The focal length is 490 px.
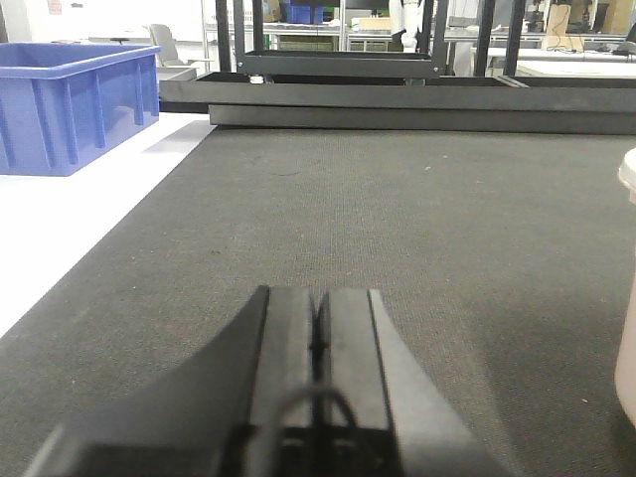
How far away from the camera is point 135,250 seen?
49.8 cm

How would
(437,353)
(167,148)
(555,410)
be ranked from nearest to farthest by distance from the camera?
(555,410) < (437,353) < (167,148)

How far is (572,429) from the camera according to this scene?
0.909ft

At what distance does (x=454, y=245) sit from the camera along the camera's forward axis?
50.0cm

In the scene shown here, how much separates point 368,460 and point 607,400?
0.296m

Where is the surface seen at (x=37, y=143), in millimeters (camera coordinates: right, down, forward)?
(-396, -108, 730)

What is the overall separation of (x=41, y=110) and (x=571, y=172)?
763mm

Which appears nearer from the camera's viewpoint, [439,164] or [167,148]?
[439,164]

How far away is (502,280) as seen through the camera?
1.415 ft

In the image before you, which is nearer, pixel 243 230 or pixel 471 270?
pixel 471 270

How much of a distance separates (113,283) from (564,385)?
1.167 ft

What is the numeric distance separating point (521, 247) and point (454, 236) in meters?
0.065

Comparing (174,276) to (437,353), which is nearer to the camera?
(437,353)

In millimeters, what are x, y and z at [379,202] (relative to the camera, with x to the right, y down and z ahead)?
(91, -19, 614)

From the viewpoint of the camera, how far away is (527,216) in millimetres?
569

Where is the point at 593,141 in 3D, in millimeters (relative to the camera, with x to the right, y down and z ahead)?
(499, -131, 858)

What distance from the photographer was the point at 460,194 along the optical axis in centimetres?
64.1

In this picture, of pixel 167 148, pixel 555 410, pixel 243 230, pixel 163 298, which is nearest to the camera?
pixel 555 410

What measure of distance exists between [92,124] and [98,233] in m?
0.339

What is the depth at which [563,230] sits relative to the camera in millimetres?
530

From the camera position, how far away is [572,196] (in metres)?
0.624

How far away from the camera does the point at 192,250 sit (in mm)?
489

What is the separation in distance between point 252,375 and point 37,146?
0.773 m
